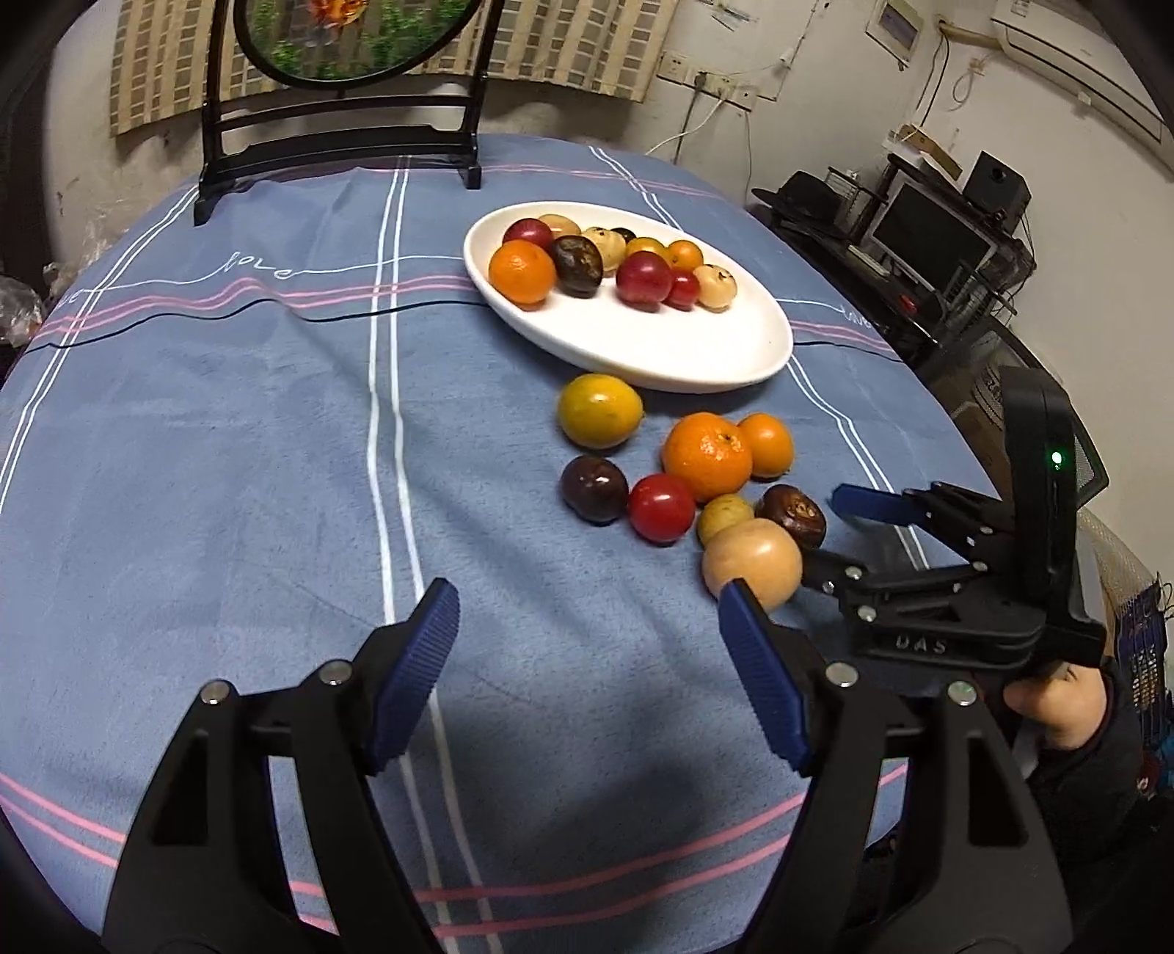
width of the dark fruit located at <593, 485>?

32 mm

depth from camera for the dark fruit located at <593, 485>

192 mm

Is the tan round fruit located at <756, 551> nearer the camera than the monitor located at <915, 230>, or is it the reverse?

the tan round fruit

How much is the distance from the white oval plate located at <687, 352> to the tan round fruit located at <756, 551>?

176 mm

dist the monitor located at <915, 230> to the dark fruit located at <593, 485>?

1620 mm

